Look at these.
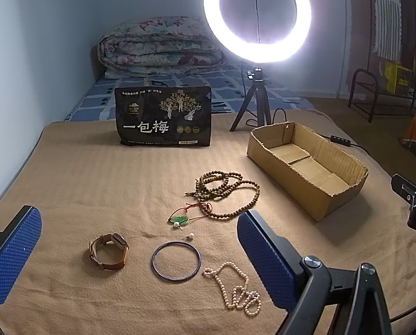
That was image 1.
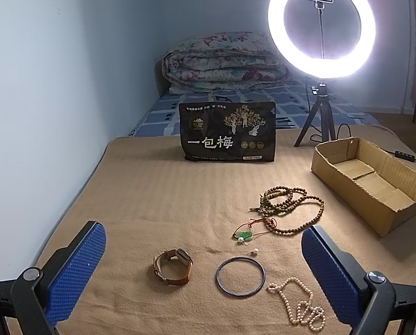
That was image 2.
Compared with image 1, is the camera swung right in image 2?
no
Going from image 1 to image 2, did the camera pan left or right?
left
